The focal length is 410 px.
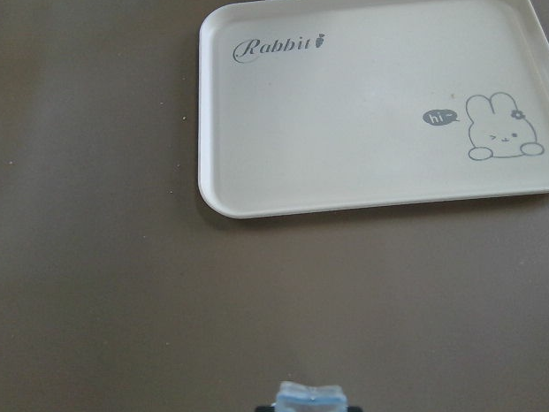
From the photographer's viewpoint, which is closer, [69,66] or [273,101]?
[273,101]

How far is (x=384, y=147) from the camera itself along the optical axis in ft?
1.11

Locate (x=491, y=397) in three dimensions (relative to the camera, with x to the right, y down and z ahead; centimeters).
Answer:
(14.0, 12.4, 26.4)

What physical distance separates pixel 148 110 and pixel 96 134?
0.05 metres

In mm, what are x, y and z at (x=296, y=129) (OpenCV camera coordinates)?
(19, -65, 350)

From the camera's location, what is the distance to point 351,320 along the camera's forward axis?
28.7 centimetres

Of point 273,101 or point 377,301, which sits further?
point 273,101

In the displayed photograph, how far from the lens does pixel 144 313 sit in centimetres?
29.8

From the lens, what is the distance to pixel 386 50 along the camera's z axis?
0.38m

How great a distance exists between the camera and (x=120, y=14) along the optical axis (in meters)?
0.42

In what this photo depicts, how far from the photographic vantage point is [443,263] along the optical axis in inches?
11.77

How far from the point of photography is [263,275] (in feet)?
1.00

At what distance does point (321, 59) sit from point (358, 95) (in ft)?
0.17

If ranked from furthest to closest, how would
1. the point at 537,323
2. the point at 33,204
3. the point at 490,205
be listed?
1. the point at 33,204
2. the point at 490,205
3. the point at 537,323

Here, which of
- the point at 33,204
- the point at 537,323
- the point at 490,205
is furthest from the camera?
the point at 33,204

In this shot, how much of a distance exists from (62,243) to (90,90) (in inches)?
5.87

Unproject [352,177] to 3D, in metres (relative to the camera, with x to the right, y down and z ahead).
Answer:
(0.063, -0.023, 0.329)

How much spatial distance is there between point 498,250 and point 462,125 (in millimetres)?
109

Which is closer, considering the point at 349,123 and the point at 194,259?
the point at 194,259

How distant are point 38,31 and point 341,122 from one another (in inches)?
12.72

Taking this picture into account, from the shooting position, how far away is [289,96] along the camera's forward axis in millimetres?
364

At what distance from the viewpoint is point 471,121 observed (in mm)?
342

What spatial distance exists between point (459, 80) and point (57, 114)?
0.36m
